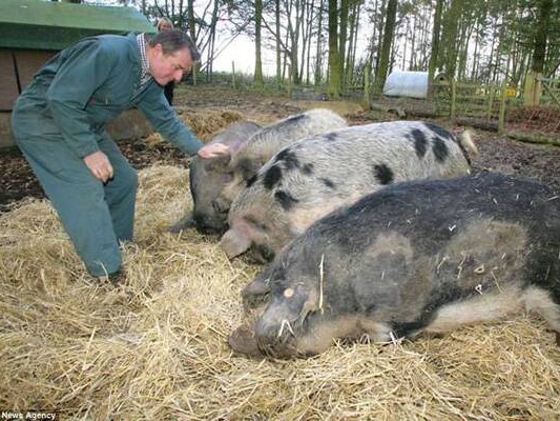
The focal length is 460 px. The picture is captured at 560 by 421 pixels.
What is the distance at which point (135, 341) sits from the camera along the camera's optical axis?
2766 mm

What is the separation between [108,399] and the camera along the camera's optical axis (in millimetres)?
2323

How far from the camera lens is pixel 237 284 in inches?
138

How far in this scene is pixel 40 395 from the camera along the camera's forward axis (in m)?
2.42

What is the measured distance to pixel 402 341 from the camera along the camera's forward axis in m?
2.65

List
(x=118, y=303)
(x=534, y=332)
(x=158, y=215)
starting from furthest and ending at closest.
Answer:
1. (x=158, y=215)
2. (x=118, y=303)
3. (x=534, y=332)

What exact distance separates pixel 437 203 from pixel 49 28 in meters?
7.49

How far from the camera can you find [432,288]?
2.45 m

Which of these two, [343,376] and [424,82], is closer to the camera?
[343,376]

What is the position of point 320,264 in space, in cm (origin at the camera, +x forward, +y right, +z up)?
(242, 22, -29)

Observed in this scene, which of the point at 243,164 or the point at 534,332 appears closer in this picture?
the point at 534,332

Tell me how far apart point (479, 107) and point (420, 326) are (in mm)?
12155

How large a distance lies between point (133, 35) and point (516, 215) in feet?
9.87

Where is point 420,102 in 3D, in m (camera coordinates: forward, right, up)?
(18.91, 5.88, 4.49)

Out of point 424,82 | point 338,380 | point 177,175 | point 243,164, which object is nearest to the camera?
point 338,380

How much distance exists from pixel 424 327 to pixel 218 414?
121 centimetres

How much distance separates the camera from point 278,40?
1245 inches

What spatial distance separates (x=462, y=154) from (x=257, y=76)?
2413 centimetres

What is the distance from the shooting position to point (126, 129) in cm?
869

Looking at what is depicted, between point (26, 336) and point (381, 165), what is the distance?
9.06ft

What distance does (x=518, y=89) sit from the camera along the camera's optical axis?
17.8 m

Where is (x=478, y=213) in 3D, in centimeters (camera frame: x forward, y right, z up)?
(254, 112, -1)

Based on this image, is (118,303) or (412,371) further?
(118,303)
